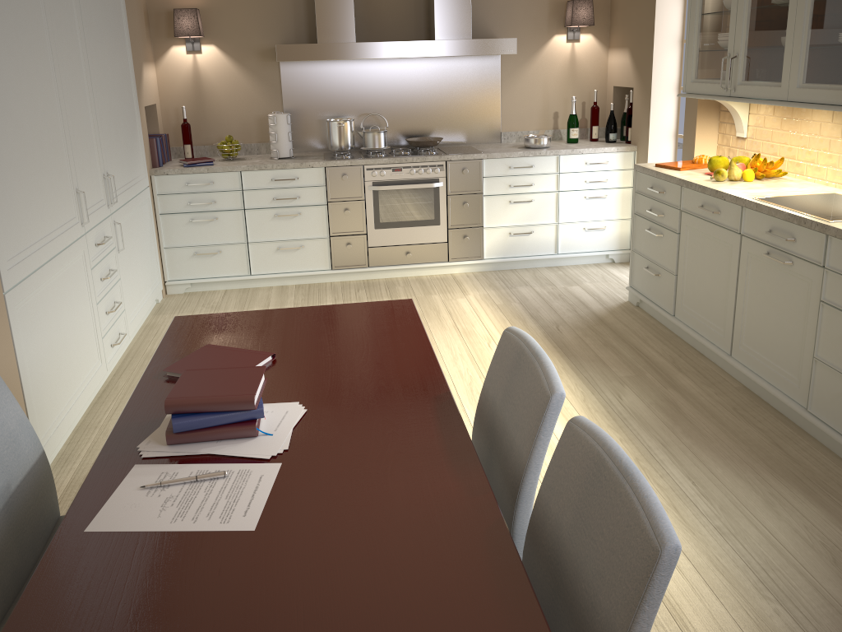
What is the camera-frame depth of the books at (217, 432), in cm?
156.3
